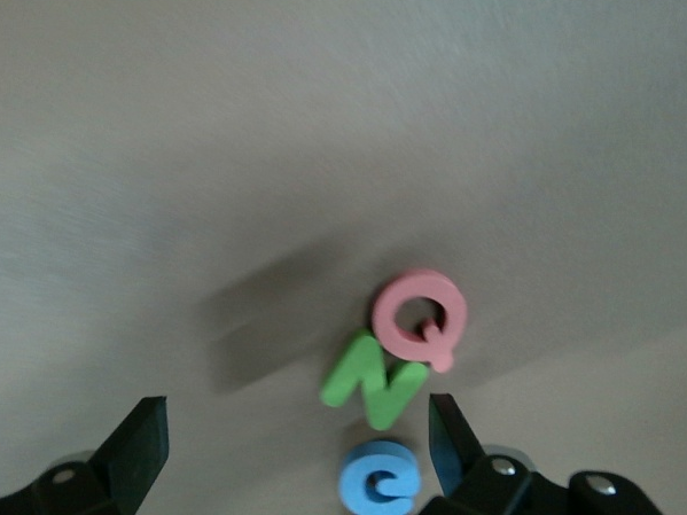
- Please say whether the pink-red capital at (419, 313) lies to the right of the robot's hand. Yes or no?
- yes
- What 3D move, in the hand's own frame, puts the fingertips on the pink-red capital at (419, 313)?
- 1.8 inches right, 1.3 inches up, 0.2 inches forward
